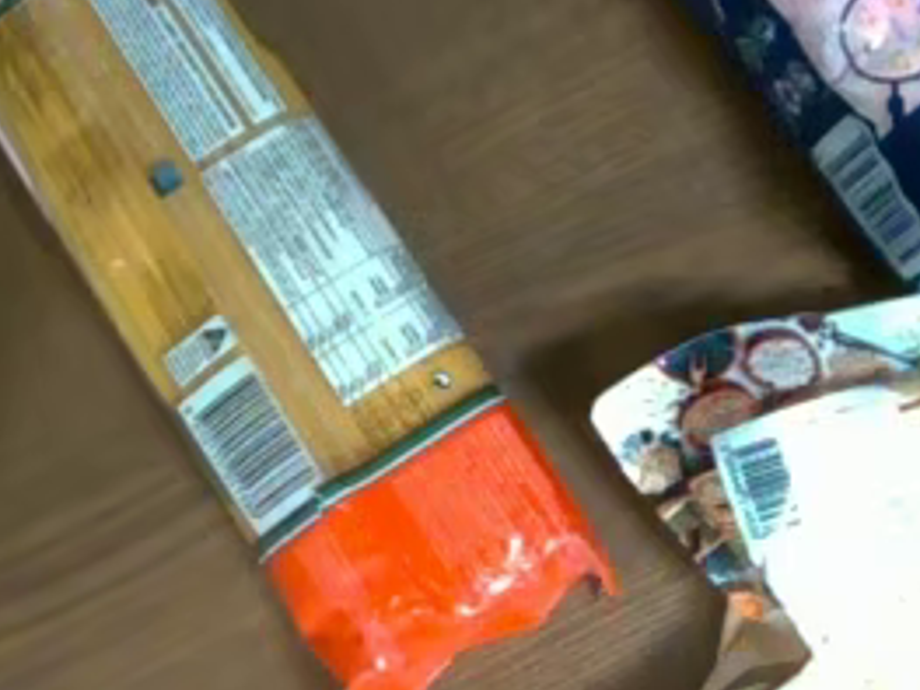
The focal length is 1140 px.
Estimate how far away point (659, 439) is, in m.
0.309
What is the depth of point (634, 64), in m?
0.355
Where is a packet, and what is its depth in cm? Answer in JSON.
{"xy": [407, 516], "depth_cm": 30.5}
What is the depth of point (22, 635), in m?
0.346
